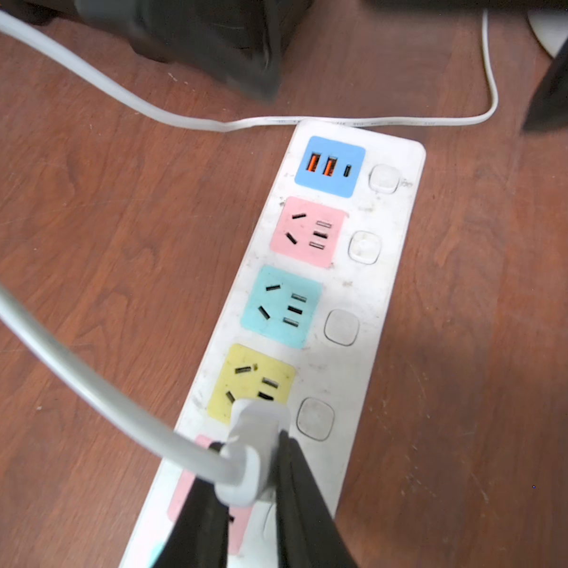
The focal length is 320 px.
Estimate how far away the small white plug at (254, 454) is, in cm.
7.8
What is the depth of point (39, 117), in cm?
27.0
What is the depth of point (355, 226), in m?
0.20
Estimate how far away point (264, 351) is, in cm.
18.1
